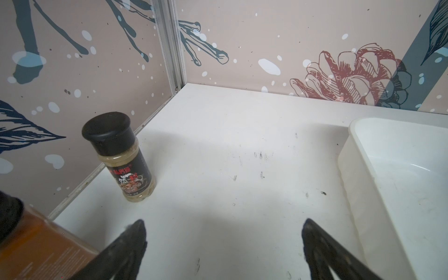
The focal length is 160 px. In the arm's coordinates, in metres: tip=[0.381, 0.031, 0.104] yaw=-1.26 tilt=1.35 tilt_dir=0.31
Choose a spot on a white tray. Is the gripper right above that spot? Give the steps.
White tray: at (392, 160)
Going straight down, the gripper lands at: (222, 270)
Gap right in the picture ≈ 0.262 m
Gap up in the picture ≈ 0.122 m
Picture right, in the arm's axes = (cos(yaw), sin(yaw)) = (cos(-1.26), sin(-1.26)) = (0.306, -0.952)
Picture up, in the arm's axes = (-sin(yaw), cos(yaw)) = (0.952, 0.306)
Move = gap right × picture right + gap up × picture up = 0.262 × (0.306, -0.952) + 0.122 × (0.952, 0.306) = (0.196, -0.212) m
New position = tip + move = (0.381, 0.031) + (0.196, -0.212) = (0.577, -0.181) m
Distance to move = √(0.196² + (-0.212)²) = 0.289 m
Lined up (within 0.02 m)? 0.289 ≥ 0.02, so no
